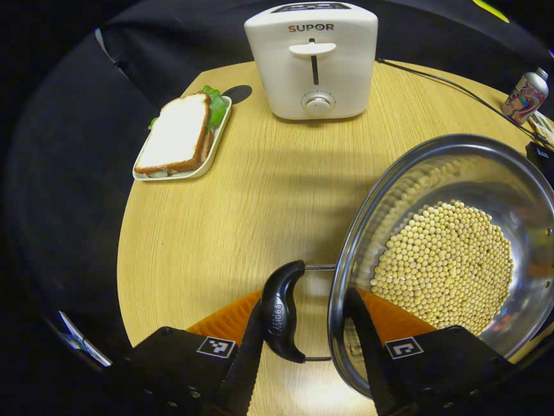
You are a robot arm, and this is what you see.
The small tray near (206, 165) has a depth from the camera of 22.4 cm.
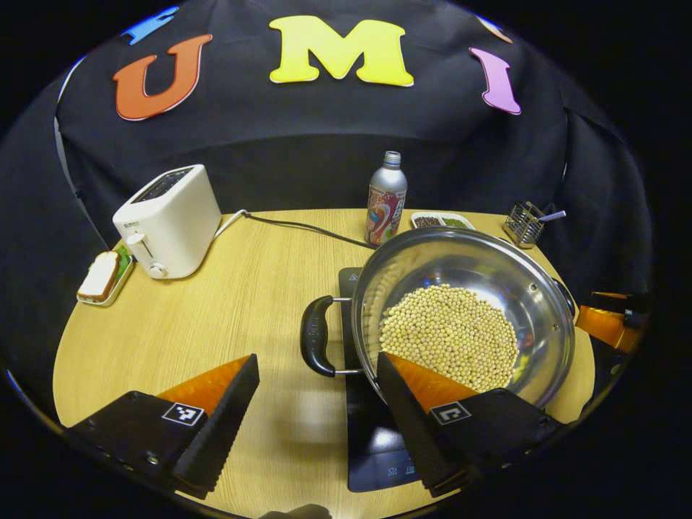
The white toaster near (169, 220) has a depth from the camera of 27.0 cm.
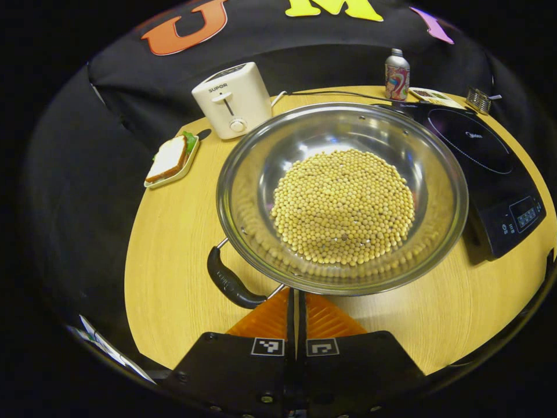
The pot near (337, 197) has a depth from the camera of 21.5 cm.
